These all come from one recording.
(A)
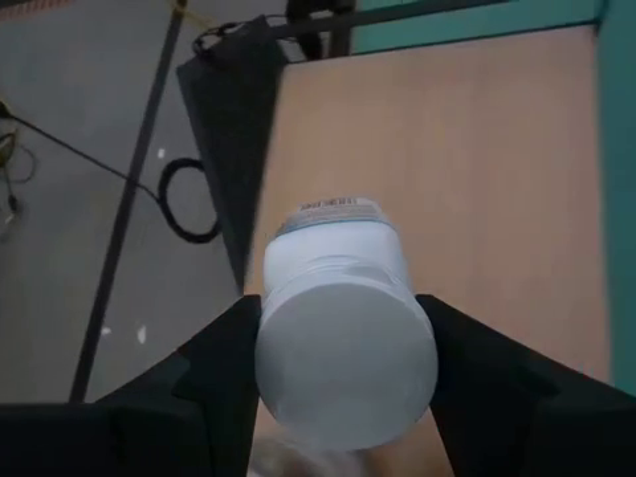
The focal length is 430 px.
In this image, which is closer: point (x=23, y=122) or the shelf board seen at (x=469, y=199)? The shelf board seen at (x=469, y=199).
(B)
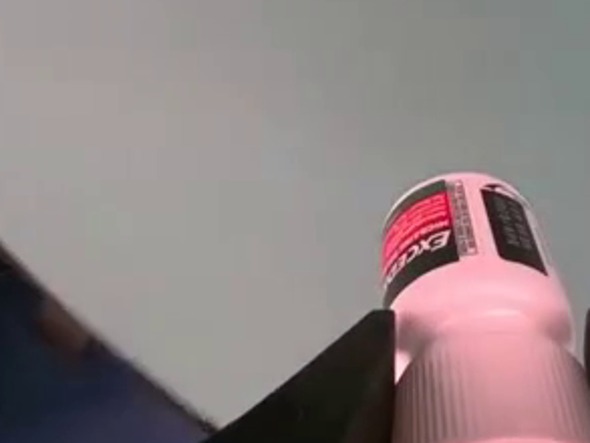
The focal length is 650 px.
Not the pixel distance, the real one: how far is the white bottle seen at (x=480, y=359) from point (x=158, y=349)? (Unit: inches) About 8.4 in.
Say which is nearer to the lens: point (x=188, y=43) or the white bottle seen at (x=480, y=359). The white bottle seen at (x=480, y=359).
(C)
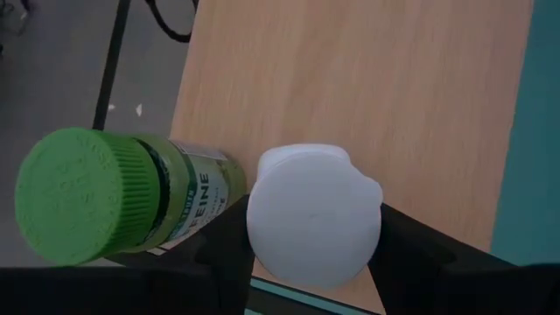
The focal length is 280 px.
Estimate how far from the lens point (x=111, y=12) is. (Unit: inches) About 56.3 in.
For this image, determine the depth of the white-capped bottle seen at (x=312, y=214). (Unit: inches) About 3.4 in.
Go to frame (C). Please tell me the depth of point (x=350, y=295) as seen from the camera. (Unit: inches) About 6.5 in.
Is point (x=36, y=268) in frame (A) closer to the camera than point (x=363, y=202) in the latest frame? No.
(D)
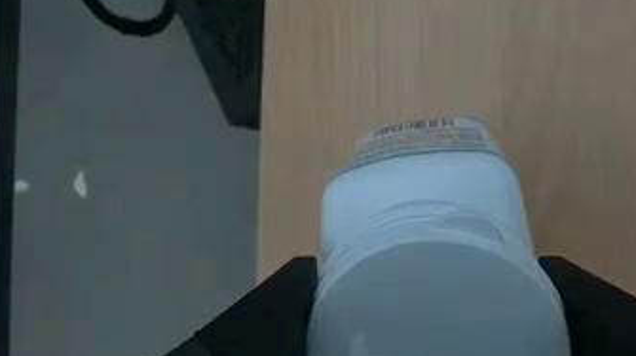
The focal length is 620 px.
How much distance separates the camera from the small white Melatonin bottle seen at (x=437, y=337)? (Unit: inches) About 3.2 in.
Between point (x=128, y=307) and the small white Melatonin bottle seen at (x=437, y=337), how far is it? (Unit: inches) About 59.0 in.
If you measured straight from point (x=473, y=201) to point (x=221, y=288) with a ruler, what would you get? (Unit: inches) About 52.3 in.
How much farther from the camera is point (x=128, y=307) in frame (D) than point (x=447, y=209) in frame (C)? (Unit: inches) 52.3 in.
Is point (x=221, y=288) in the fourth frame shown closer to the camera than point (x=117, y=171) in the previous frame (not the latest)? No.
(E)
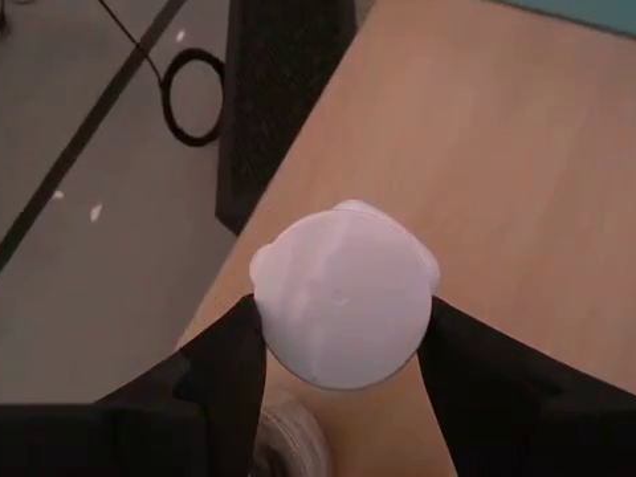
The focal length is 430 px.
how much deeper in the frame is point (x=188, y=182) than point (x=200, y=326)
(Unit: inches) About 48.4 in.
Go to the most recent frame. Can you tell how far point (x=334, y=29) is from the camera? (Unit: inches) About 32.0 in.
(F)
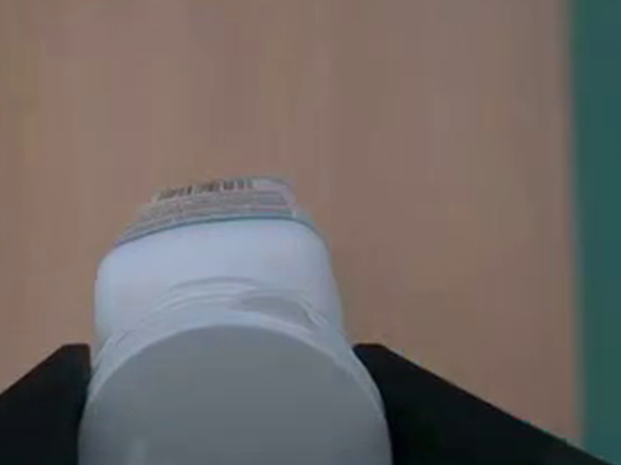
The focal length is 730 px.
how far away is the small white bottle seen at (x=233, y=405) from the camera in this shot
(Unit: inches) About 3.2 in.
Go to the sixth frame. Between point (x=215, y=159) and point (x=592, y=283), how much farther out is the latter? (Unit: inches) About 4.9 in.
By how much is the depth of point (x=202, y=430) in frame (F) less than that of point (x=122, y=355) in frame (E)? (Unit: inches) 47.6 in.
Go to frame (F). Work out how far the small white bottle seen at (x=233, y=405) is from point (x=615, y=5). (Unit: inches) About 14.3 in.
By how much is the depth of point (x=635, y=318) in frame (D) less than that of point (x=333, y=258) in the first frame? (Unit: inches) 0.9 in.
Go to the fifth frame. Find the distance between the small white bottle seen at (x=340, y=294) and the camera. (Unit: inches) About 3.8 in.
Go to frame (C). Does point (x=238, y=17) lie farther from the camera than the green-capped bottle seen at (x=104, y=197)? Yes.
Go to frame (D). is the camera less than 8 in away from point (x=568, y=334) Yes.
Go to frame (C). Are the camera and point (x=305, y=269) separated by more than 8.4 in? No.
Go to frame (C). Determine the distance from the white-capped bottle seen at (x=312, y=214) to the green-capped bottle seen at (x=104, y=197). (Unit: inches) About 2.4 in.
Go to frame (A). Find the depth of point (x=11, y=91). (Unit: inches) About 90.1 in.
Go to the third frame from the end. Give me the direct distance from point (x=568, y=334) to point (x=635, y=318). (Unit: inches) About 0.4 in.
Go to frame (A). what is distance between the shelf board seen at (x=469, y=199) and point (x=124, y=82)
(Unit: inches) About 82.1 in.
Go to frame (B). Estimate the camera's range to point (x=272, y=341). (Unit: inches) About 9.8 in.
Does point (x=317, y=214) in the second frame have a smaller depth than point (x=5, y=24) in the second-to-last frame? Yes.
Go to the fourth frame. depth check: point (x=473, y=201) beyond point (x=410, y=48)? No.
